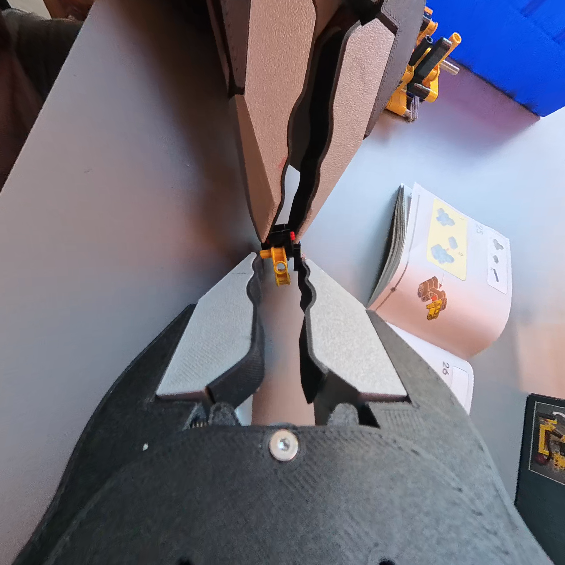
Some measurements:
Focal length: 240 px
What is the depth value of the point at column 7, row 128?
a: 17.6 centimetres
b: 4.3 centimetres
c: 2.1 centimetres
d: 8.7 centimetres
a

Distance of the point at column 384, row 470 from the lens?
a: 2.7 centimetres
b: 4.6 centimetres
c: 1.5 centimetres
b

How far is the point at column 7, row 128 from the point at column 325, row 305?
a: 26.6 centimetres
b: 53.0 centimetres
c: 6.7 centimetres
d: 13.3 centimetres
a

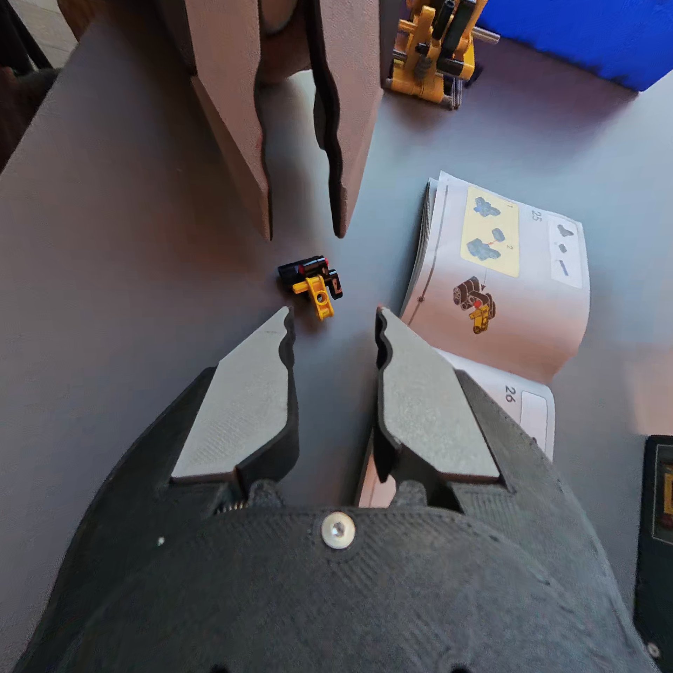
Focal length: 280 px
What is the depth value of the point at column 191, row 55?
a: 3.3 centimetres
b: 10.1 centimetres
c: 5.7 centimetres
b

Distance of the point at column 135, row 364 from the lens?
a: 29.1 centimetres
b: 13.3 centimetres
c: 6.1 centimetres
b

How far is the point at column 135, row 51 from the point at column 80, row 447?
a: 86.9 centimetres
b: 23.3 centimetres
c: 45.0 centimetres
d: 167.8 centimetres
b

